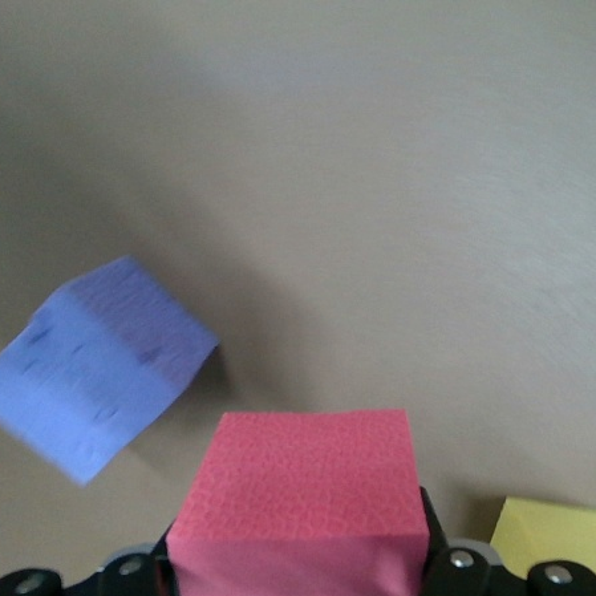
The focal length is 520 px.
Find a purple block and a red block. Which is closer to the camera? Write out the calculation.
Purple block: pixel (96, 363), depth ~ 18.7 cm
Red block: pixel (303, 510), depth ~ 12.2 cm
Compare the depths: 12.2 < 18.7
Answer: red block
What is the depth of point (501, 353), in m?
0.254
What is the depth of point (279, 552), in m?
0.114
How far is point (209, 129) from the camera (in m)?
0.221
